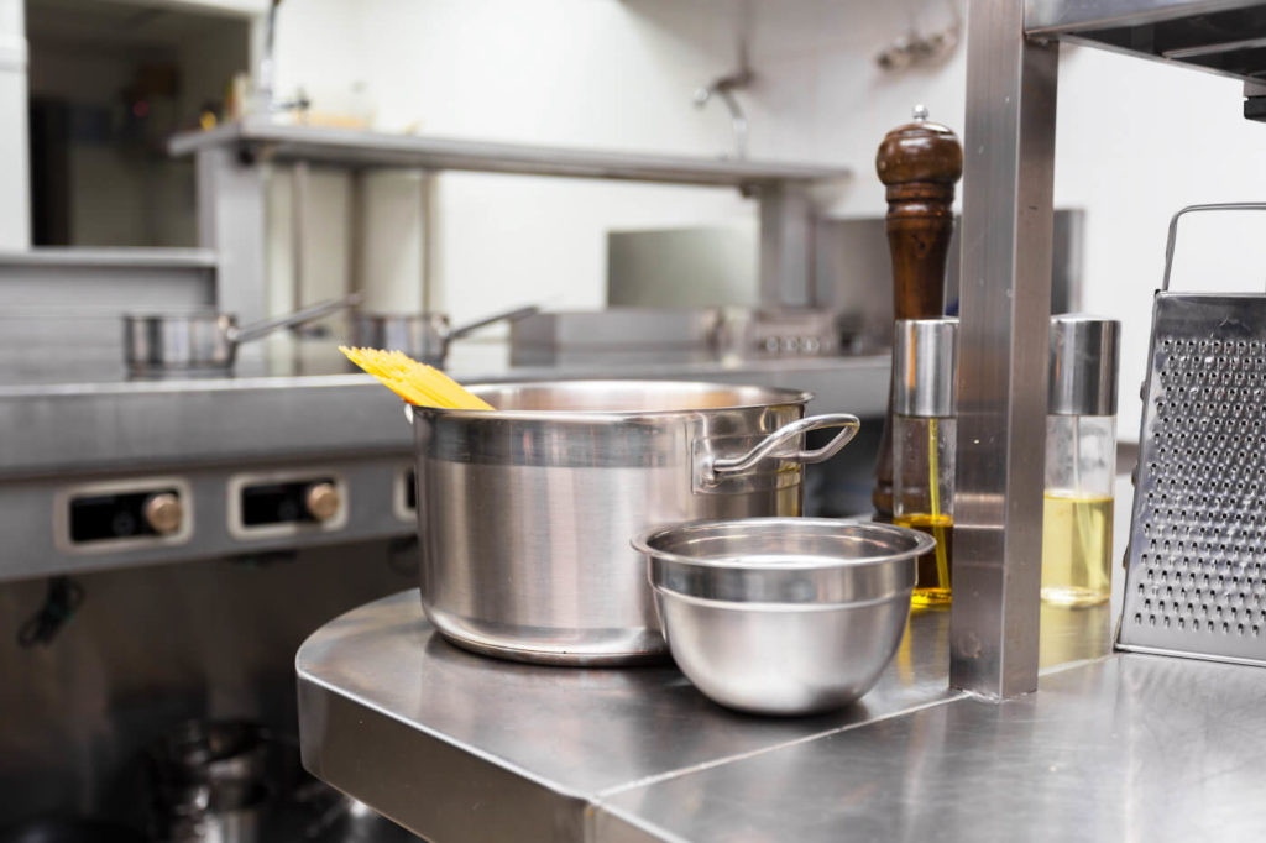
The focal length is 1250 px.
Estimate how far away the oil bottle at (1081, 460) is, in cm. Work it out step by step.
Opposite edges: (1086, 315), (1075, 608)
True size ≈ 19.7 cm
Apparent size = √((1086 - 1075)² + (608 - 315)²) = 293 px
Depth = focal length · true size / apparent size = 1250 · 19.7 / 293 = 84.0 cm
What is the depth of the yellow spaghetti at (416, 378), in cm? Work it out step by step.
Opposite edges: (342, 346), (483, 411)
True size ≈ 9.6 cm
Apparent size = √((483 - 342)² + (411 - 346)²) = 155 px
Depth = focal length · true size / apparent size = 1250 · 9.6 / 155 = 77.4 cm
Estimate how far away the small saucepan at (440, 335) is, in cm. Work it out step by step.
Opposite edges: (350, 318), (538, 311)
True size ≈ 36.0 cm
Apparent size = √((538 - 350)² + (318 - 311)²) = 188 px
Depth = focal length · true size / apparent size = 1250 · 36.0 / 188 = 239.4 cm
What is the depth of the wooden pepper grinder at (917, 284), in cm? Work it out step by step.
Opposite edges: (896, 127), (891, 517)
True size ≈ 26.8 cm
Apparent size = √((896 - 891)² + (517 - 127)²) = 390 px
Depth = focal length · true size / apparent size = 1250 · 26.8 / 390 = 85.9 cm
